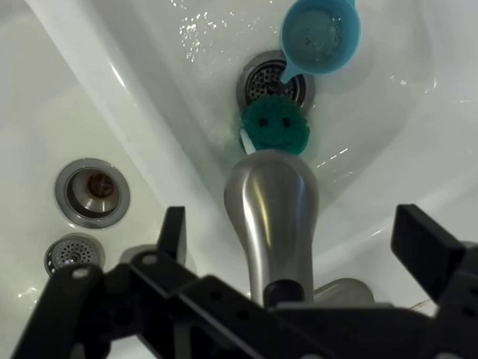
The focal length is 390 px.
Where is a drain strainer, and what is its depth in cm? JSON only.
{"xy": [75, 249], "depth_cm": 60.1}
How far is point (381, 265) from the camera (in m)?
0.410
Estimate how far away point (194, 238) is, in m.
0.432
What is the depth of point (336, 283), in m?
0.411
